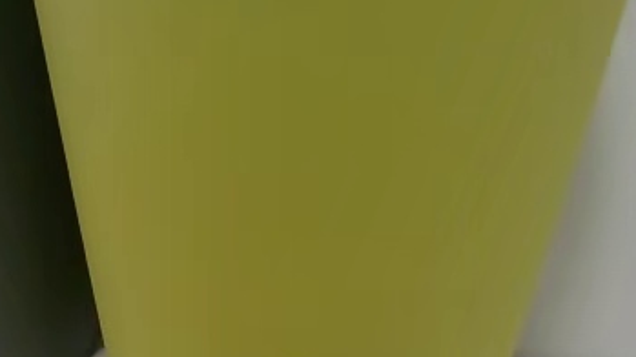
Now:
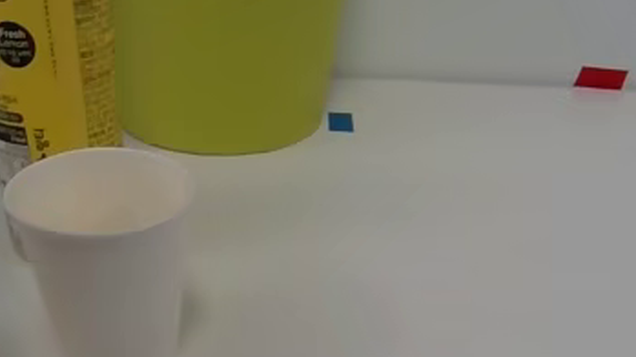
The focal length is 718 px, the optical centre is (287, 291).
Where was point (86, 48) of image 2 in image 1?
out of view
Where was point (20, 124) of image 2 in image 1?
out of view
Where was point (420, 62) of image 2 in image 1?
out of view
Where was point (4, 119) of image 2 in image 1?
out of view
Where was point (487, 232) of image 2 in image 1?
out of view
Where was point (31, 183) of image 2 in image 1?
out of view
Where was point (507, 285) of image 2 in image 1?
out of view
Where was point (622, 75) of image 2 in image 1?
out of view
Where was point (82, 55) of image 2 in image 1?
out of view
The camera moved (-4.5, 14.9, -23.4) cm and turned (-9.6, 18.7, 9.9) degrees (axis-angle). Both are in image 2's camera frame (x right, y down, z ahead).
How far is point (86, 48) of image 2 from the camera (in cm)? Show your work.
Same point in image 1: out of view, so can't triangulate
Estimated depth ≈ 31.6 cm
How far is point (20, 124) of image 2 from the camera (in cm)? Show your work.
Same point in image 1: out of view, so can't triangulate
Estimated depth ≈ 32.3 cm
